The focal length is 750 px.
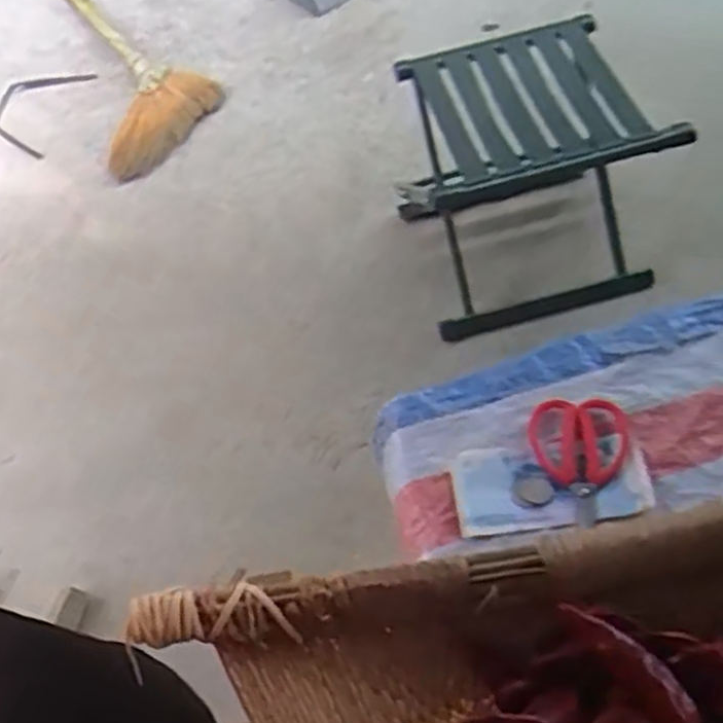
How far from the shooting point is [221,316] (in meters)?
1.43

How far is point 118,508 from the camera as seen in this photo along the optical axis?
1208mm

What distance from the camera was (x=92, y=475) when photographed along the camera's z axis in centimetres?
125.5

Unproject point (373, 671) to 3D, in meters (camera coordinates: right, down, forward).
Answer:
(0.008, 0.207, 0.503)

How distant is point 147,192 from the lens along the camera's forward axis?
1.67 m

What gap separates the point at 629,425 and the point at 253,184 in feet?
3.60

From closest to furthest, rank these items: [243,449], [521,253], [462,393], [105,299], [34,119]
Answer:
[462,393] < [243,449] < [521,253] < [105,299] < [34,119]

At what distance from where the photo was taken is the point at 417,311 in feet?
4.32

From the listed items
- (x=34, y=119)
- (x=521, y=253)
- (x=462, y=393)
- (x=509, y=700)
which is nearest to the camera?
(x=509, y=700)

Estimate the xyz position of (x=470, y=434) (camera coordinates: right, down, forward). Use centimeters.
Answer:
(9.4, 6.3, 64.7)

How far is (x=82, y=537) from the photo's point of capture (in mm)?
1177

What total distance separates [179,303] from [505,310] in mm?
628

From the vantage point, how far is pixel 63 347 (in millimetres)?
1422

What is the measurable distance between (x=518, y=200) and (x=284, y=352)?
57.9cm

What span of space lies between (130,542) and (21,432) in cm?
32.1

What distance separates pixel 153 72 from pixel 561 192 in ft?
3.20

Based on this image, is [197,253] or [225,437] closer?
[225,437]

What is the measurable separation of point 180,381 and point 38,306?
35.6 cm

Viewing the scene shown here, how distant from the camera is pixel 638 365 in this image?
66.7cm

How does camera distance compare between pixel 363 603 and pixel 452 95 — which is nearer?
pixel 363 603

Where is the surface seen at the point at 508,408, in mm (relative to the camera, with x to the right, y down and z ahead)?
(129, 41, 656)

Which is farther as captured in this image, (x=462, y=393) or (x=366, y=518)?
(x=366, y=518)

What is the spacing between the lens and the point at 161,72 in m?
1.76
